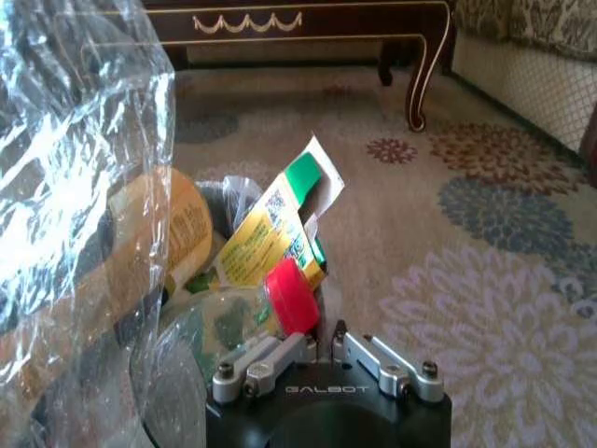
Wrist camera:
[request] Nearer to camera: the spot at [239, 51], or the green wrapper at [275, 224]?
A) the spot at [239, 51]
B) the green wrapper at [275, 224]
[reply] B)
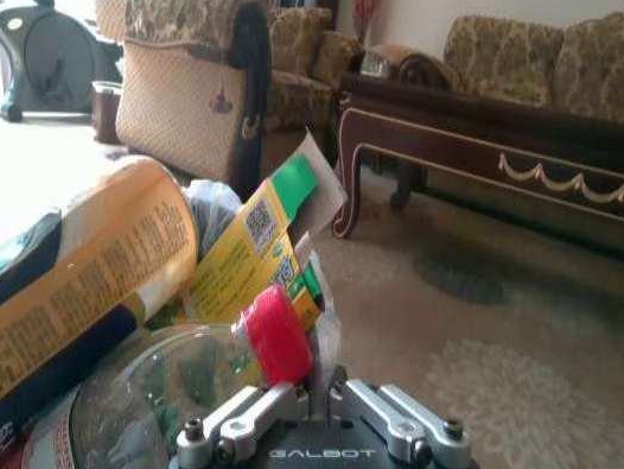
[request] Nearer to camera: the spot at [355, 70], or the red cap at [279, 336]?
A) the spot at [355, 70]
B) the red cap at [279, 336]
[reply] B)
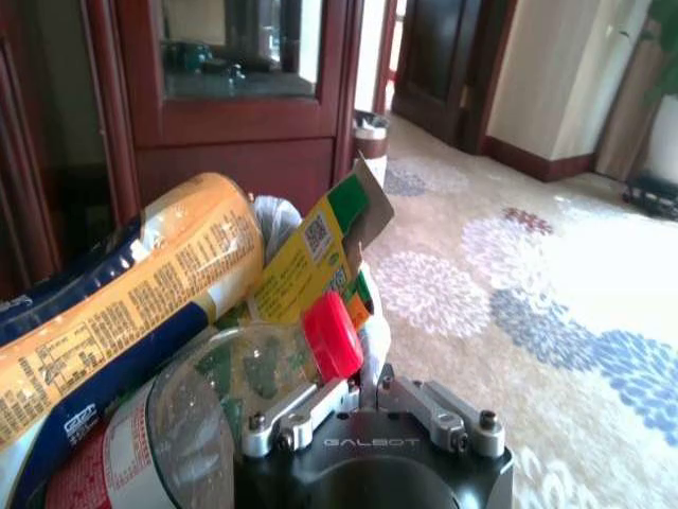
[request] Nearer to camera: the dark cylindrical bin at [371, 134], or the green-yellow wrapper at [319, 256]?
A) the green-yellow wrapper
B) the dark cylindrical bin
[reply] A)
